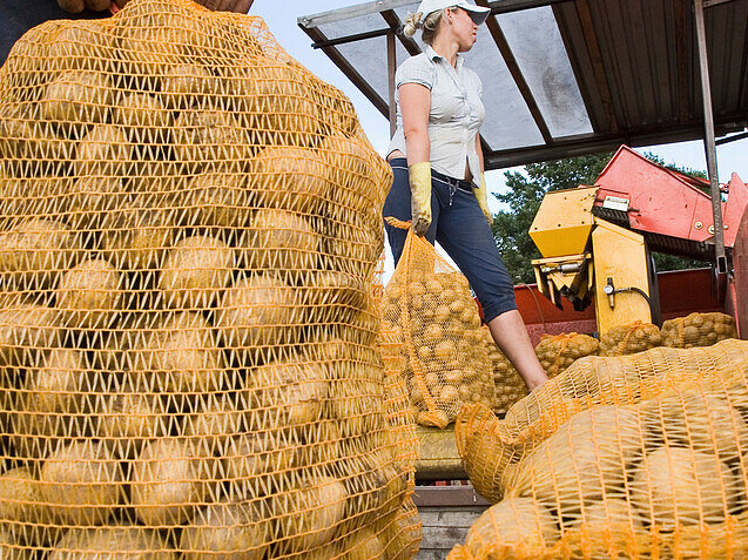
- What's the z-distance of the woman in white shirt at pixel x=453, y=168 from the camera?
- I'd estimate 3.41m.
